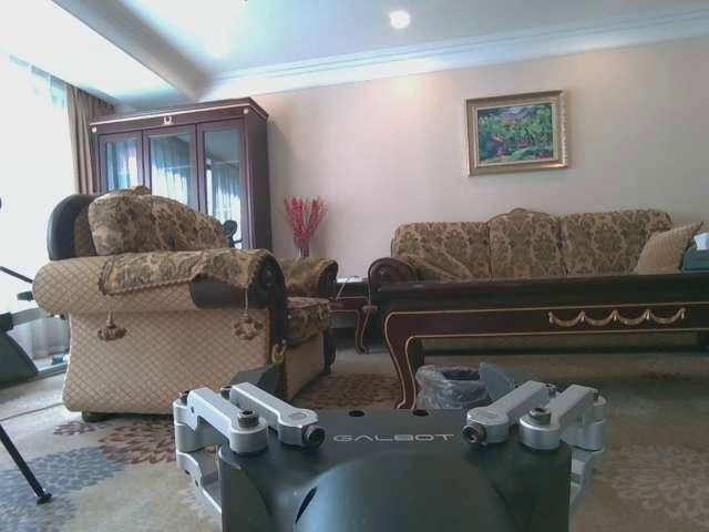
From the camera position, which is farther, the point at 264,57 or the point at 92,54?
the point at 264,57

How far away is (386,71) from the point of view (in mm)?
3807

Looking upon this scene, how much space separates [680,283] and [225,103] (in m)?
3.350

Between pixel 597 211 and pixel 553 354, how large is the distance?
4.763ft

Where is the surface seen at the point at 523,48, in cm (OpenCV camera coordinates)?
(139.1, -186.1, 359.2)

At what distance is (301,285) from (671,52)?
346.4cm

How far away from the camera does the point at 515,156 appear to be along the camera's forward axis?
360.8 centimetres

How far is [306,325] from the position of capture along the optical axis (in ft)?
6.162

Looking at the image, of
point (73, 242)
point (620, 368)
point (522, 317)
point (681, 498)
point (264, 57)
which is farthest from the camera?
point (264, 57)

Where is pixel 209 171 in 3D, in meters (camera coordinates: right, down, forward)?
(-1.241, -0.860, 3.704)

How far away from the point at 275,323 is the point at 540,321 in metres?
0.984

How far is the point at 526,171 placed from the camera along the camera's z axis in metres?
3.595

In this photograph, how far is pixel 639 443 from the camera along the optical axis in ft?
4.344

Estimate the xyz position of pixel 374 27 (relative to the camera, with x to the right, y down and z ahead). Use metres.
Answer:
(0.152, -1.939, 3.428)

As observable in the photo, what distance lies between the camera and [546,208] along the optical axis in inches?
140.36

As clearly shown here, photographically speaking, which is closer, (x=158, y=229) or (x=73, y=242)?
(x=73, y=242)

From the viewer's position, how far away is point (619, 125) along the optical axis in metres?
3.459

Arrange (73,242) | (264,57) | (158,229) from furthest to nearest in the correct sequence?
(264,57) → (158,229) → (73,242)

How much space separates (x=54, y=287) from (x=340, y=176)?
2638mm

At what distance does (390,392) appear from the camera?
201.7cm

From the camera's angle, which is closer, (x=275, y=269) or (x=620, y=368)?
(x=275, y=269)

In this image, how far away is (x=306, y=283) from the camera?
7.621 ft

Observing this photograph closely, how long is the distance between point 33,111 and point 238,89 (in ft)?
5.465
